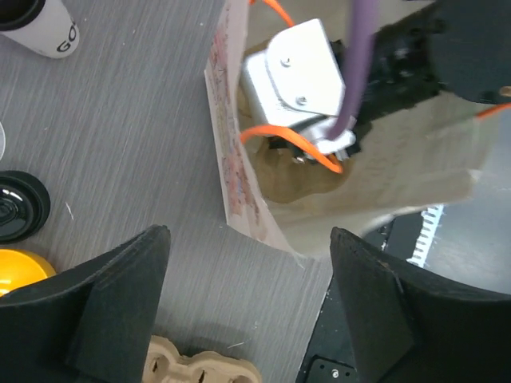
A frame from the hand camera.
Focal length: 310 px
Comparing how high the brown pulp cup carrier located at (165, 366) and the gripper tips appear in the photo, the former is lower.
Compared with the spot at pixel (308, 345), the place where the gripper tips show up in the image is higher.
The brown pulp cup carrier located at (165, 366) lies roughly 330mm from the fingertips.
